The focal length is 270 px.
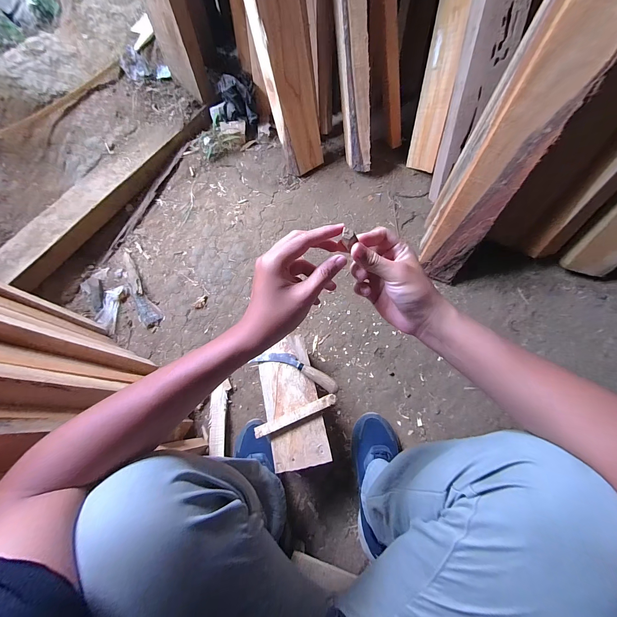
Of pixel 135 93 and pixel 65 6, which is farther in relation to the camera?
pixel 65 6

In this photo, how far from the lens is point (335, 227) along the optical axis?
0.291m

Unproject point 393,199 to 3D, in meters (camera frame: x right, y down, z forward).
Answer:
(0.299, -0.382, 0.953)

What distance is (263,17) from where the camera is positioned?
66.1 centimetres

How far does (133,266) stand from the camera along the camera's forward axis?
2.769 feet

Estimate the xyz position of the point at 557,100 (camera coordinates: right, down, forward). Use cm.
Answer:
(48.9, -40.7, 53.3)

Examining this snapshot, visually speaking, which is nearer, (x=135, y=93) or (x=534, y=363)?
(x=534, y=363)

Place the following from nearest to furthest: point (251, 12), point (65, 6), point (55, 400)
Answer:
1. point (55, 400)
2. point (251, 12)
3. point (65, 6)

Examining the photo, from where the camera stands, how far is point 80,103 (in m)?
0.894

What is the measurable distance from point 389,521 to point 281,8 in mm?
1145

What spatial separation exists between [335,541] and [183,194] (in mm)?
1085

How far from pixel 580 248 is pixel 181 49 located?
1.361m

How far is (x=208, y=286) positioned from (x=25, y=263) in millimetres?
468

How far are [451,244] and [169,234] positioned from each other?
2.844 feet

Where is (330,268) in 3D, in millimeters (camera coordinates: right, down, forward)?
(24, -43, 294)

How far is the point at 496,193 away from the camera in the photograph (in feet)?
2.130

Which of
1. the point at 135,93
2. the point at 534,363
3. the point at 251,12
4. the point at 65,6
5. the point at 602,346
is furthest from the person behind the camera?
the point at 65,6

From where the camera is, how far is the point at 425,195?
0.965 meters

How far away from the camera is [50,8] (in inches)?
43.09

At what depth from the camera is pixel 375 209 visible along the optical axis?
0.938 metres

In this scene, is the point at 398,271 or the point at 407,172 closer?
the point at 398,271

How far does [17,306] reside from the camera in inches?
20.69

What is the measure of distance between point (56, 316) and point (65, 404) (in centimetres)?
34.3
